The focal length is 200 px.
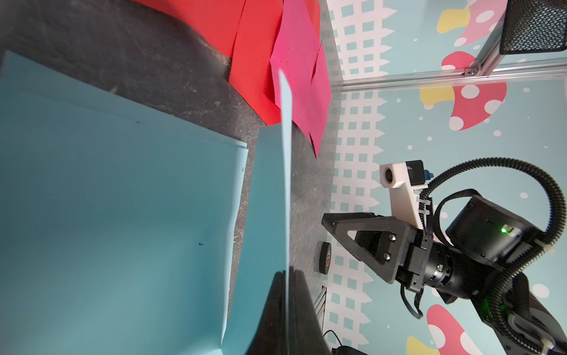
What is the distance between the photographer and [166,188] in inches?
5.27

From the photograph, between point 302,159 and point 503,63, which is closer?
point 302,159

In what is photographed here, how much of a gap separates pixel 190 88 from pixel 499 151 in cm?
84.7

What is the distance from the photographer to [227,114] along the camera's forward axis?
0.186 m

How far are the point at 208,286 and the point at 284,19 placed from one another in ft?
1.017

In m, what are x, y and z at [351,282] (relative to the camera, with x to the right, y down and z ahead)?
(0.226, 0.357, 0.686)

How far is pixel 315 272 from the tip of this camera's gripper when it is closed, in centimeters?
52.0

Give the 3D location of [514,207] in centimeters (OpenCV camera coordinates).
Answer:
(65.1, 9.3, 56.2)

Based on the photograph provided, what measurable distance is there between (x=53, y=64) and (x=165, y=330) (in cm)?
15.9

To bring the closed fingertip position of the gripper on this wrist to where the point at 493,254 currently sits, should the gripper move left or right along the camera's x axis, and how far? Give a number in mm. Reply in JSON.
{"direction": "right", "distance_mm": 229}

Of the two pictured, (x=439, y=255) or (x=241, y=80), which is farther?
(x=439, y=255)

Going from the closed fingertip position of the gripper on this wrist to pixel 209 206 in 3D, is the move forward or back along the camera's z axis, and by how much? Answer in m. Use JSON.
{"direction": "forward", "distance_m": 0.075}

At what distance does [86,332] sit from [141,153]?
0.294 feet

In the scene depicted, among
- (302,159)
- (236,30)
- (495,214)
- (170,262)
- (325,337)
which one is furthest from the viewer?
(325,337)

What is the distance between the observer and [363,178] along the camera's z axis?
73.4cm

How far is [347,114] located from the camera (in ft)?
2.632

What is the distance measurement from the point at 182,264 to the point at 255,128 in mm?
145

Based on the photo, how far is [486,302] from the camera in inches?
9.11

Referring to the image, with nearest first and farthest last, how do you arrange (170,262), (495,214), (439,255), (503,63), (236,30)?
(170,262)
(236,30)
(495,214)
(439,255)
(503,63)

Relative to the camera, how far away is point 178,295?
14.9cm

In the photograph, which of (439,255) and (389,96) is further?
(389,96)

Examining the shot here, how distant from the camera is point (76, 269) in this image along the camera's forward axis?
0.095 m

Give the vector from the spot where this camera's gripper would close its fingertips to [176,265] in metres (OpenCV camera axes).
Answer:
(-0.081, 0.014, 0.050)

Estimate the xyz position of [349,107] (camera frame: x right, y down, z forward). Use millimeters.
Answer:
(256, -246, 804)

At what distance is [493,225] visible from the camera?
0.221 m

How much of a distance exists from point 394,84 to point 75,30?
0.850 meters

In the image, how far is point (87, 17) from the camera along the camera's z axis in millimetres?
94
